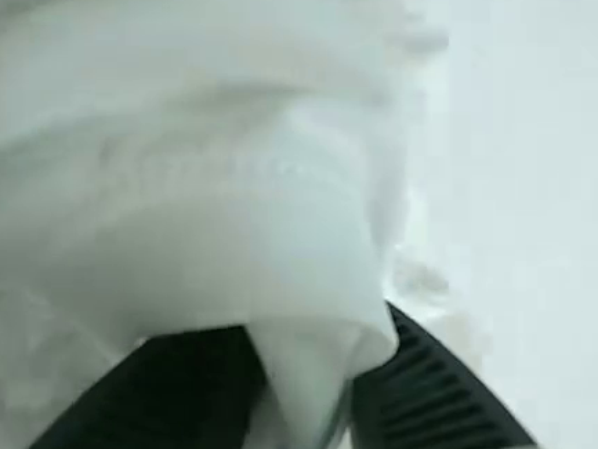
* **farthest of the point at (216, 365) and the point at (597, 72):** The point at (597, 72).
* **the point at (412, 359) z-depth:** 4.2 inches.
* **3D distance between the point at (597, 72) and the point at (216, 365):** 4.2 inches.
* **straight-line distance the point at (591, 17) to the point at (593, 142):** 1.1 inches.
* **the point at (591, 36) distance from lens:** 5.4 inches.
